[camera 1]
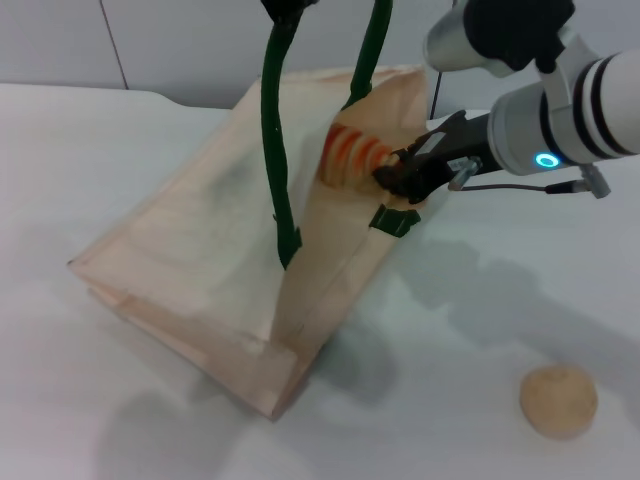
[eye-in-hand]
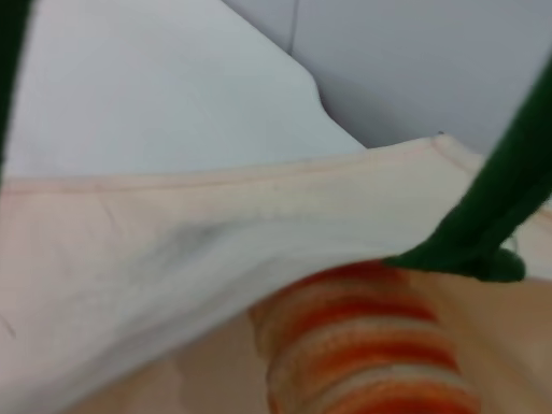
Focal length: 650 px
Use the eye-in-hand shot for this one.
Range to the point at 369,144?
Roughly 53.2 centimetres.

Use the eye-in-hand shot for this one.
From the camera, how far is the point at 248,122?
Roughly 48.8 centimetres.

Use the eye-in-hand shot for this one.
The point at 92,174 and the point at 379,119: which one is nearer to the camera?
The point at 92,174.

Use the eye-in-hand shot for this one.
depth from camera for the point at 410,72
Roughly 46.8 centimetres.

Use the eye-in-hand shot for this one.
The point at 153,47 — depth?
Roughly 54.4 centimetres.

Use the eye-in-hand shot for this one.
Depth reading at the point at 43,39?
Roughly 53.7 centimetres.

